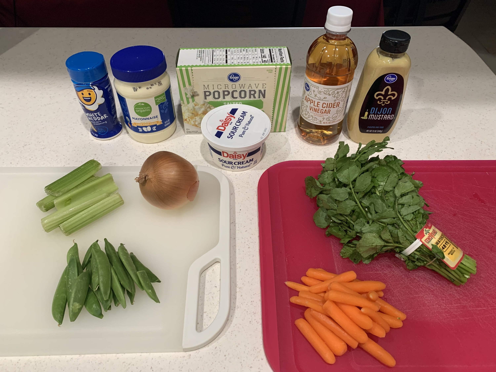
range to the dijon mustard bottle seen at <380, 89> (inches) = 23.2
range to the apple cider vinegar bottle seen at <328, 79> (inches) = 23.3
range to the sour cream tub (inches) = 23.6
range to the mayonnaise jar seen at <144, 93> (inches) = 22.9
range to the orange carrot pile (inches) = 18.4
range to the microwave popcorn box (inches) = 24.3
